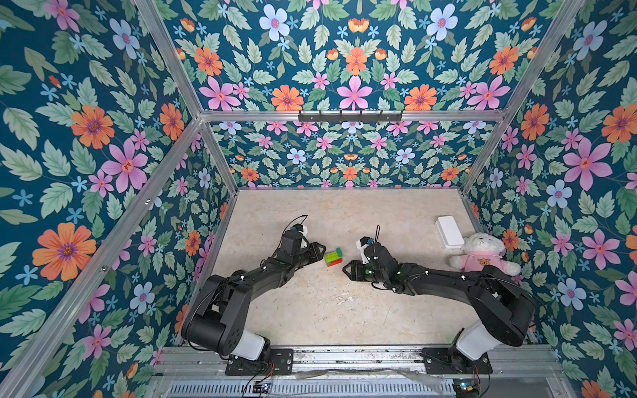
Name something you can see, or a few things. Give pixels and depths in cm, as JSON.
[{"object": "white plastic box", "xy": [448, 227], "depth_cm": 101.7}, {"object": "black hook rail", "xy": [321, 117], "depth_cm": 94.4}]
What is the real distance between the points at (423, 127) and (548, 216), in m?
0.540
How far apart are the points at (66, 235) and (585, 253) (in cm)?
127.3
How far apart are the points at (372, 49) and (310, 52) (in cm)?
20.0
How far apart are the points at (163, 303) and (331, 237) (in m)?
0.624
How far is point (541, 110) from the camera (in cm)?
81.4
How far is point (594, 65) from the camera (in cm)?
64.8
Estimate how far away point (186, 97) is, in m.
0.874
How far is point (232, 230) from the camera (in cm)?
107.8
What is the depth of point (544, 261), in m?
0.812
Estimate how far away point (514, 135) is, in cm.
93.1
